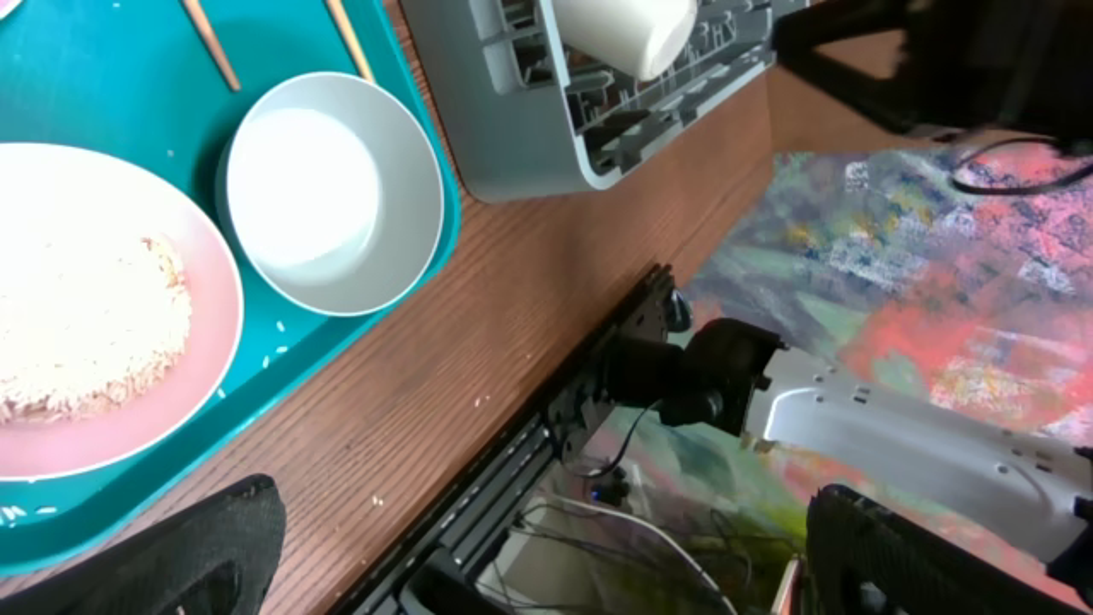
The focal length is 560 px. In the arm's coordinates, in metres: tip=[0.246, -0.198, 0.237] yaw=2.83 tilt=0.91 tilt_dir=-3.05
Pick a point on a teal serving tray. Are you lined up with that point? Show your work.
Teal serving tray: at (111, 82)
Spot straight below the gripper: (146, 333)
Offset right in the image ~ 0.000 m
Offset up in the image ~ 0.109 m
Image right, in the arm's axes = (cos(yaw), sin(yaw)) = (cos(2.83), sin(2.83)) = (-0.952, 0.307)
Image up, in the arm's axes = (-sin(yaw), cos(yaw)) = (-0.307, -0.952)
Move = offset right * image right + offset up * image up = 0.000 * (-0.952, 0.307) + 0.109 * (-0.307, -0.952) = (-0.033, -0.104) m
Target = tip + move = (0.246, -0.198) + (-0.033, -0.104) = (0.213, -0.302) m
Distance to move = sqrt((-0.033)**2 + (-0.104)**2) = 0.109 m
Lined up (within 0.02 m)? 0.109 >= 0.02, so no
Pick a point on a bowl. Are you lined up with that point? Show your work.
Bowl: at (332, 185)
Spot straight below the gripper: (146, 333)
Offset right in the image ~ 0.099 m
Offset up in the image ~ 0.072 m
Image right, in the arm's axes = (cos(yaw), sin(yaw)) = (cos(2.83), sin(2.83)) = (-0.952, 0.307)
Image up, in the arm's axes = (-sin(yaw), cos(yaw)) = (-0.307, -0.952)
Move = offset right * image right + offset up * image up = 0.099 * (-0.952, 0.307) + 0.072 * (-0.307, -0.952) = (-0.116, -0.038) m
Target = tip + move = (0.246, -0.198) + (-0.116, -0.038) = (0.130, -0.236) m
Distance to move = sqrt((-0.116)**2 + (-0.038)**2) = 0.122 m
Lined up (within 0.02 m)? 0.122 >= 0.02, so no
